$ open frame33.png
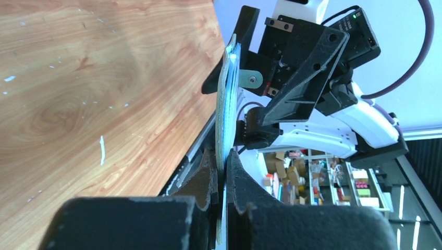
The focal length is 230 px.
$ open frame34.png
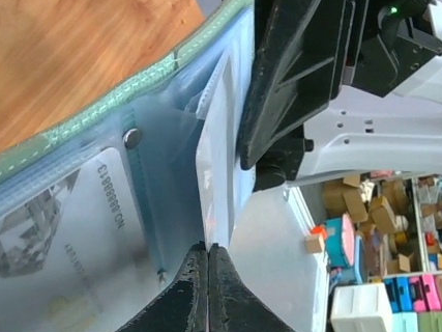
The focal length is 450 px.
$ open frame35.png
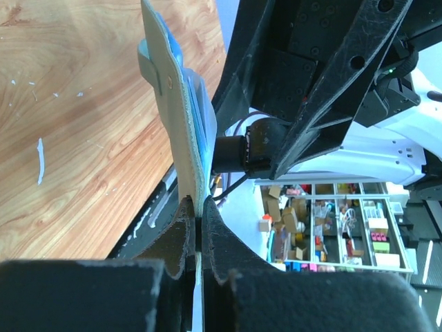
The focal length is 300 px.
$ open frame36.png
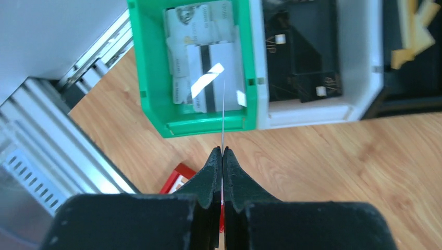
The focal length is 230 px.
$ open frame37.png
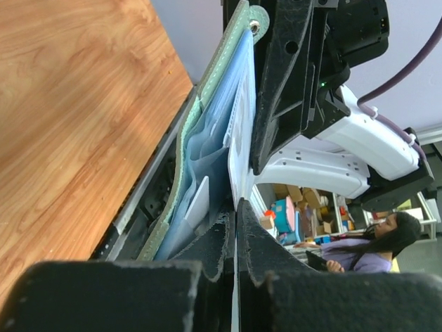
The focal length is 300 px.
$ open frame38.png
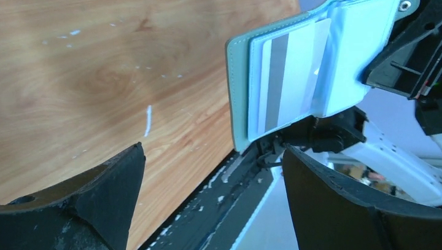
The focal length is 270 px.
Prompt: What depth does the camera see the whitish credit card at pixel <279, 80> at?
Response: Estimated at 7 inches.

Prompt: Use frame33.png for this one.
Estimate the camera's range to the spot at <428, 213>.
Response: Looks like 154 inches.

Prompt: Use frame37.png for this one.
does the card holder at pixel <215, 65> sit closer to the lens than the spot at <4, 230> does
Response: yes

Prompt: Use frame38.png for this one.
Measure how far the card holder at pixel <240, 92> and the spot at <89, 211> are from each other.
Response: Roughly 5 inches in a straight line.

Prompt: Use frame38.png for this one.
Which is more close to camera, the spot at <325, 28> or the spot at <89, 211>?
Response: The spot at <89, 211>, it seems.

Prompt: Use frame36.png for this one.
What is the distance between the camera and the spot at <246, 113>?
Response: 10 inches.

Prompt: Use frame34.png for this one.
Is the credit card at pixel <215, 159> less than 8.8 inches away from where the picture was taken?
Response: yes

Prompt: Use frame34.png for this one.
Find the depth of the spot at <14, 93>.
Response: Somewhere near 13 inches.

